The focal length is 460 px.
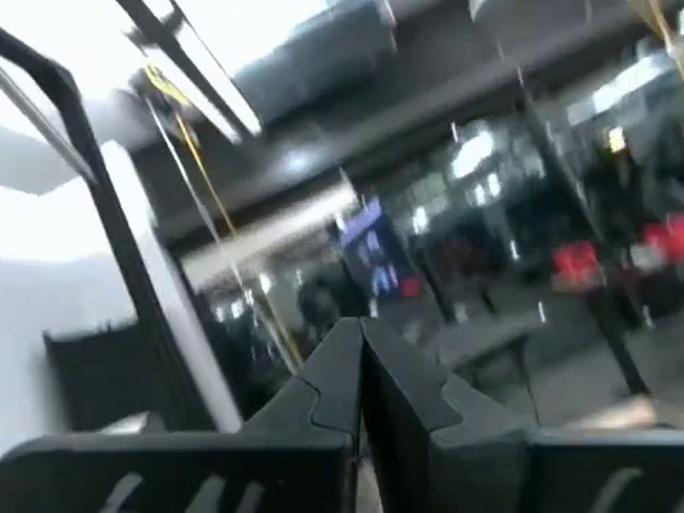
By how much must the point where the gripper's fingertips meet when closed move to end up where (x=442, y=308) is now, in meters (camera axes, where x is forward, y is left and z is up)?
(1.792, -0.401, -0.193)

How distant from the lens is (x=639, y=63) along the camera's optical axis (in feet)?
12.822

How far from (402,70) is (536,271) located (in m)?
2.043

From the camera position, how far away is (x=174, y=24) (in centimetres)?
166.3

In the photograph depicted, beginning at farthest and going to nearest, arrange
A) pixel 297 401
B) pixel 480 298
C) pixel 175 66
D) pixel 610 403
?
pixel 480 298 > pixel 610 403 > pixel 175 66 > pixel 297 401

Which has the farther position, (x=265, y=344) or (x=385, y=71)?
(x=265, y=344)

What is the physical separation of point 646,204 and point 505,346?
3306 millimetres

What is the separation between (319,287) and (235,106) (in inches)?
79.81

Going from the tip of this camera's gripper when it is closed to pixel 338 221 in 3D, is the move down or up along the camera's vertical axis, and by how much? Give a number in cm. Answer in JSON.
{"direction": "up", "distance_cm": 32.1}

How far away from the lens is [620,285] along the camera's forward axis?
96.89 inches

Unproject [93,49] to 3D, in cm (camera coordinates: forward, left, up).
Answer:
(266.7, 148.9, 124.2)

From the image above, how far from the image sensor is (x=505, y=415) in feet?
0.206

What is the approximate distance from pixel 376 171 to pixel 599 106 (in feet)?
6.389

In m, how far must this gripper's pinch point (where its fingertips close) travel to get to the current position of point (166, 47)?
1.940

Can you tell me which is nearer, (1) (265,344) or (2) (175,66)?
(2) (175,66)

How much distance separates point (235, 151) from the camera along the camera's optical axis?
13.041 feet

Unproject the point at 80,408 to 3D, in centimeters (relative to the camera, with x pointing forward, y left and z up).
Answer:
(304.7, 179.3, -104.0)

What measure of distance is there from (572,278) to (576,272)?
45 mm

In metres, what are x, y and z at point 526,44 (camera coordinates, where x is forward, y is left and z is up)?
(3.738, -1.467, 1.690)

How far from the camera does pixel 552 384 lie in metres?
3.651

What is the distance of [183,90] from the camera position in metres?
2.096

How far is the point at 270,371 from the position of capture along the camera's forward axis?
4.202 metres

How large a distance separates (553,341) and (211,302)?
3020 mm

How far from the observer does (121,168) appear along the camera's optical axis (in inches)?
153.35

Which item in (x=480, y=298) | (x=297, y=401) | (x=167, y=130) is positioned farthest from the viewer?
(x=480, y=298)

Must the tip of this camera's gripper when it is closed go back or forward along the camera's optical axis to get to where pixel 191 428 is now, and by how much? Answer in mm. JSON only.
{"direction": "forward", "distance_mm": 691}

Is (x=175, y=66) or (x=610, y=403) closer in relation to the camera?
(x=175, y=66)
